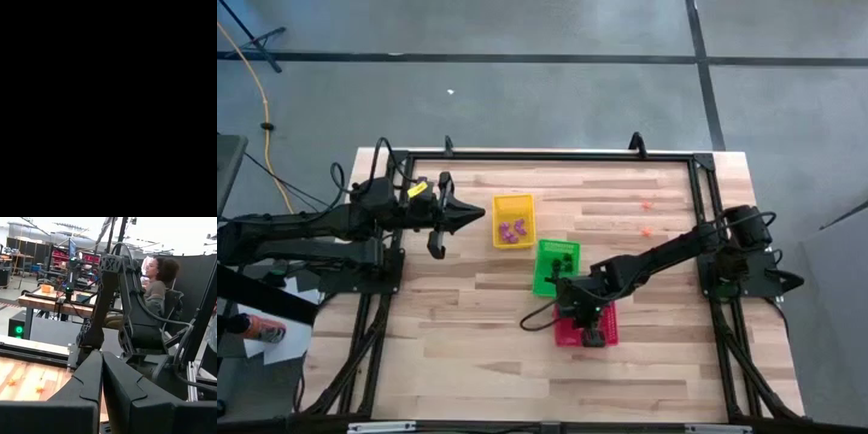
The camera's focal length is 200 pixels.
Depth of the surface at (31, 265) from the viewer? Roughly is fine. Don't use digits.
five hundred thirty-four centimetres

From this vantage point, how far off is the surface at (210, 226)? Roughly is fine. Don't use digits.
four hundred sixty-one centimetres

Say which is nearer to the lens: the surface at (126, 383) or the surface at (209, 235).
the surface at (126, 383)

